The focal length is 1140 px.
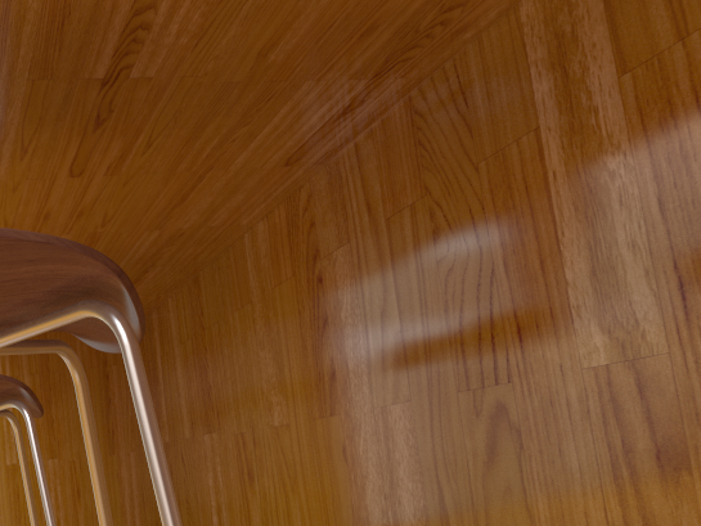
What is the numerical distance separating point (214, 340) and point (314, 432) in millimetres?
552

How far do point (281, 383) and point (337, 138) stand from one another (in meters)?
0.51

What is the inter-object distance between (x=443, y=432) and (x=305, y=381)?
443mm

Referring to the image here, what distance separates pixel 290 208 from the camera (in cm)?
156

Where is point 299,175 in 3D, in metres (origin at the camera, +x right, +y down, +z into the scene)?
(-0.06, -0.11, 1.43)

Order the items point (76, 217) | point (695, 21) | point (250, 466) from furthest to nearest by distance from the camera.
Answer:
point (250, 466), point (76, 217), point (695, 21)

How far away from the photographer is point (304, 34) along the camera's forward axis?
0.93 metres

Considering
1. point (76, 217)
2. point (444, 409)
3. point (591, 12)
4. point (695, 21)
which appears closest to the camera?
point (695, 21)

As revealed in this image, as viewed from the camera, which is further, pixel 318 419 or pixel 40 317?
pixel 318 419

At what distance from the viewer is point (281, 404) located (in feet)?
5.48

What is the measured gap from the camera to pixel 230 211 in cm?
160

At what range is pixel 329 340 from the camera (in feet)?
4.72

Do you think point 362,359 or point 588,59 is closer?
point 588,59

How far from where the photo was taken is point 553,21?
87 cm

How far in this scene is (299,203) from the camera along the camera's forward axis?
152 cm

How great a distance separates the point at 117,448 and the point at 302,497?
3.46 feet

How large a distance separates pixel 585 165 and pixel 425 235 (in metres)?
0.31

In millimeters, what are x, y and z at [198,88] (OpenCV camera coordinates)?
(-137, -158, 1029)

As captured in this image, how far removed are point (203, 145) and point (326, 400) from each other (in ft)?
1.34

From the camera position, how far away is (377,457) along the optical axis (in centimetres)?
131

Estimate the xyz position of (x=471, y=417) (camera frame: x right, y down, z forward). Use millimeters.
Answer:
(113, 144, 1071)

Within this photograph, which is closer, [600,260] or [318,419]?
[600,260]

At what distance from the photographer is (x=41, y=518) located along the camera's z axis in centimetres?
248
